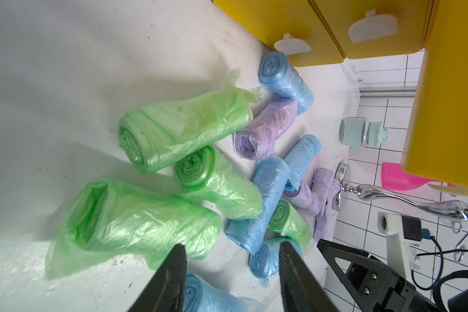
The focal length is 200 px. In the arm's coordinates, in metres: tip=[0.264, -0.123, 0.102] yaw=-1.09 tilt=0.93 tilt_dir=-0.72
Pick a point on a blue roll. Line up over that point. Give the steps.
Blue roll: pixel (205, 297)
Going straight down, the gripper lands at: (158, 209)
Error right in the image ~ 0.036 m
Error up in the image ~ -0.092 m
Image right, in the arm's axes = (cos(yaw), sin(yaw)) = (cos(-1.09), sin(-1.09)) = (0.462, -0.887)
Image up, in the arm's axes = (-sin(yaw), cos(yaw)) = (0.887, 0.462)
Move = error right * image right + error up * image up = 0.036 * (0.462, -0.887) + (-0.092) * (0.887, 0.462) = (-0.065, -0.074) m
Goal = tip + move = (0.264, -0.123) + (-0.065, -0.074) = (0.199, -0.197) m
Length of the move = sqrt((-0.065)**2 + (-0.074)**2) = 0.098 m
Lined up already (within 0.02 m)? 0.098 >= 0.02, so no
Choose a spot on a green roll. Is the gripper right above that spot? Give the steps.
Green roll: pixel (133, 223)
Going straight down, the gripper lands at: (158, 209)
Error right in the image ~ -0.017 m
Error up in the image ~ -0.001 m
Image right, in the arm's axes = (cos(yaw), sin(yaw)) = (cos(-1.09), sin(-1.09)) = (0.462, -0.887)
Image up, in the arm's axes = (-sin(yaw), cos(yaw)) = (0.887, 0.462)
Move = error right * image right + error up * image up = -0.017 * (0.462, -0.887) + (-0.001) * (0.887, 0.462) = (-0.009, 0.015) m
Goal = tip + move = (0.264, -0.123) + (-0.009, 0.015) = (0.255, -0.108) m
Length of the move = sqrt((-0.009)**2 + 0.015**2) = 0.017 m
Lined up (within 0.02 m)? 0.017 < 0.02, so yes
